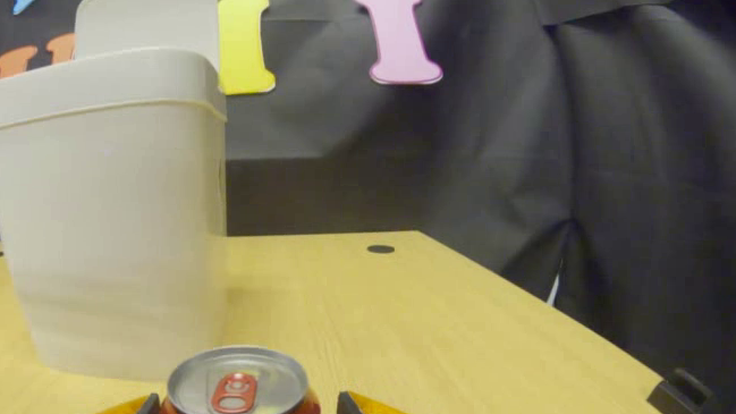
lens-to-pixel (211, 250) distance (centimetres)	27.0
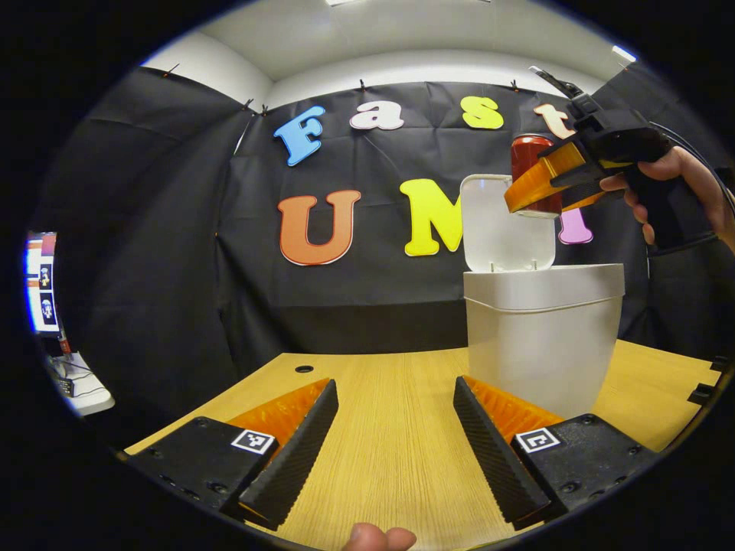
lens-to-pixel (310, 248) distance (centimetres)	80.8
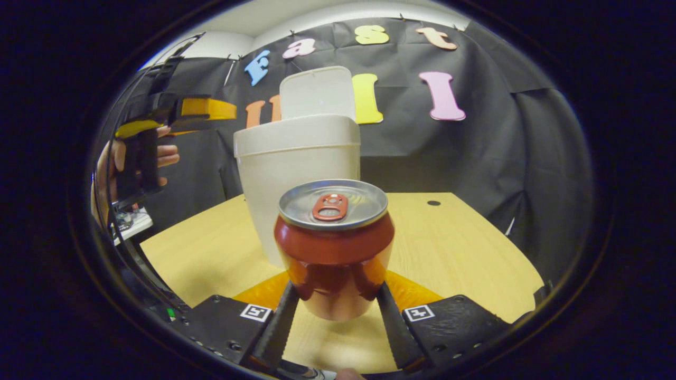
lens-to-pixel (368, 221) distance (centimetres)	7.2
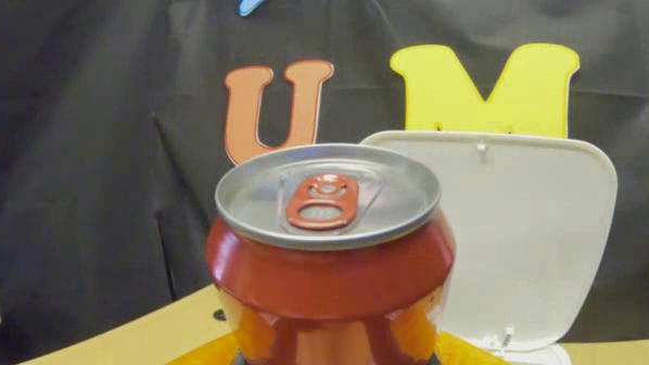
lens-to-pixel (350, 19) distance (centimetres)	68.5
